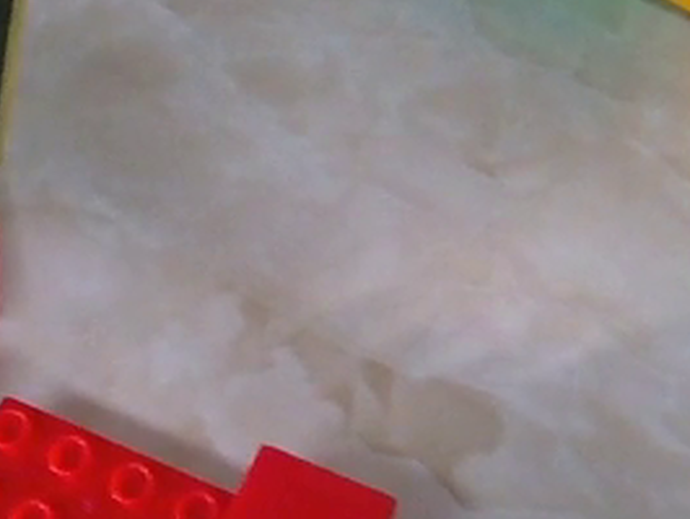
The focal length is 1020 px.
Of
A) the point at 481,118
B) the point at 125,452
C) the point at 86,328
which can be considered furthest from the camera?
the point at 481,118

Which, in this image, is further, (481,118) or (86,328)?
(481,118)

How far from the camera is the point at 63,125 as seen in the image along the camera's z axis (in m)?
0.300

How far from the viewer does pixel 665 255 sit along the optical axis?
10.69 inches

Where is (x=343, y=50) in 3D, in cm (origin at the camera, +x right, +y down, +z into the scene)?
(0.0, -6.3, 31.0)

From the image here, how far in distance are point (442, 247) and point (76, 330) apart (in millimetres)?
99

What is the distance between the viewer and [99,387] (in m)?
0.260

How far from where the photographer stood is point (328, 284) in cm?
27.2

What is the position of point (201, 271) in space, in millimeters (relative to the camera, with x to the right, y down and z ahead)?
(-38, 3, 275)

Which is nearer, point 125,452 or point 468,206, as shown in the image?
point 125,452

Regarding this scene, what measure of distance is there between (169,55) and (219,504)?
149 mm

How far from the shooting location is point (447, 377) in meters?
0.257

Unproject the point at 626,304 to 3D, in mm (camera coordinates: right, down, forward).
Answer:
(74, 12, 265)

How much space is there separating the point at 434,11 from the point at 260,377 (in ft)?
0.426

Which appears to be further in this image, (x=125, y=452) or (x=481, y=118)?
(x=481, y=118)

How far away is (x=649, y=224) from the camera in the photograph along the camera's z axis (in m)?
0.277

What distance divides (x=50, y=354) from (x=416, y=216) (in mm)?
103

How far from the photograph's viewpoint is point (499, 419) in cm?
25.1

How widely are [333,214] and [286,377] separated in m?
0.050

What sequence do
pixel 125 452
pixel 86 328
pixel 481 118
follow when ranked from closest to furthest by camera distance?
pixel 125 452, pixel 86 328, pixel 481 118

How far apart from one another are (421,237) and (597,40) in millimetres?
87

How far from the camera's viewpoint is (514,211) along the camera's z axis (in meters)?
0.280

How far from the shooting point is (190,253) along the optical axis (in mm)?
278
